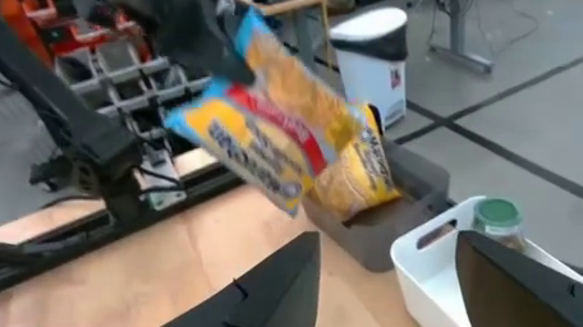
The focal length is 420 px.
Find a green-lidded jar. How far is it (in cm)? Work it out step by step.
Pixel: (496, 213)
Edges: (474, 206), (522, 230)
Span in the image = √((522 − 474)² + (230 − 206)²) = 54 px
True span ≈ 4.7 cm
Distance from the camera = focal length × true span ÷ span in the image = 420 × 4.7 ÷ 54 = 36.6 cm
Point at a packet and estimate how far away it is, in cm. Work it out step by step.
Pixel: (275, 127)
Edges: (220, 76), (332, 162)
Span in the image = √((332 − 220)² + (162 − 76)²) = 141 px
True span ≈ 11.3 cm
Distance from the camera = focal length × true span ÷ span in the image = 420 × 11.3 ÷ 141 = 33.7 cm
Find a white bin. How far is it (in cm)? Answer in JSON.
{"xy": [368, 41], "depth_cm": 210.0}
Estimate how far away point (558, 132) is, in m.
2.195
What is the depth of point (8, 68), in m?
0.503
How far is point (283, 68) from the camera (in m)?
0.322
